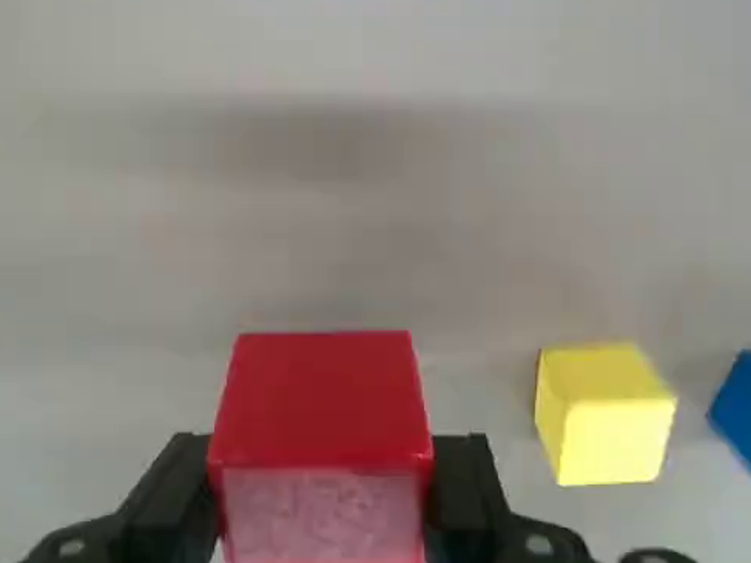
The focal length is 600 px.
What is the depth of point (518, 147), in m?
0.256
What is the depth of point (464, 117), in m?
0.250
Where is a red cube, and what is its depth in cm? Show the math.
Location: (319, 454)
Edges: (208, 461), (432, 461)
Size in pixels = 432 - 208 = 224 px
True size ≈ 4.4 cm
Depth = focal length · true size / size in pixels = 600 · 4.4 / 224 = 11.8 cm
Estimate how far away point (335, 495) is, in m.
0.121
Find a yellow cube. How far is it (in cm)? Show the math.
Location: (603, 415)
Edges: (601, 344), (610, 483)
Size in pixels = √((610 - 601)² + (483 - 344)²) = 139 px
True size ≈ 6.5 cm
Depth = focal length · true size / size in pixels = 600 · 6.5 / 139 = 28.1 cm
